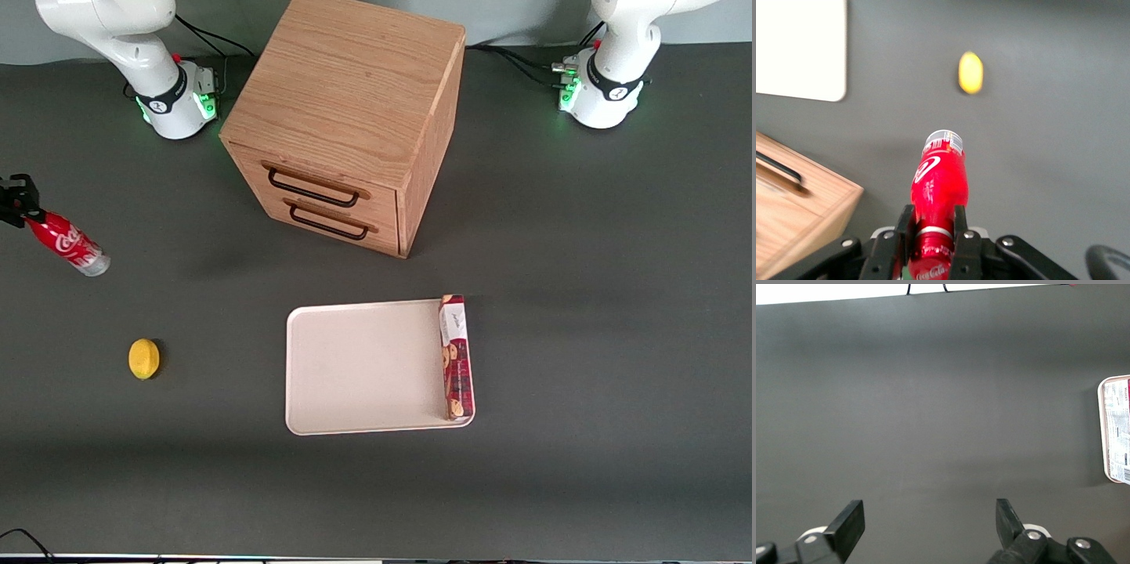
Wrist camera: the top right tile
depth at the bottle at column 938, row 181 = 16.3 centimeters.
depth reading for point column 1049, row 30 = 49.6 centimeters.
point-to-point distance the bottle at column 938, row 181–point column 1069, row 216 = 56.6 centimeters.
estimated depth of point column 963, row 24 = 50.2 centimeters.
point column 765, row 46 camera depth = 53.3 centimeters.
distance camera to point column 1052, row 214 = 59.0 centimeters.
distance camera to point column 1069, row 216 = 58.9 centimeters.
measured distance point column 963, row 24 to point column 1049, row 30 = 19.2 centimeters.
